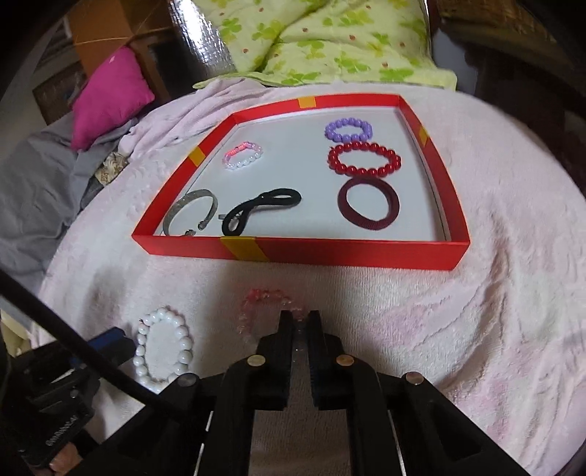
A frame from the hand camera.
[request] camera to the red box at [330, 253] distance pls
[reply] 13.0 cm
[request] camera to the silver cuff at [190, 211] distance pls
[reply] 20.7 cm
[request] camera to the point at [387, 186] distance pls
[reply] 16.1 cm
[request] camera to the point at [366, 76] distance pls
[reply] 41.7 cm
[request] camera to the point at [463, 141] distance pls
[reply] 20.4 cm
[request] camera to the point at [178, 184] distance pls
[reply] 22.7 cm
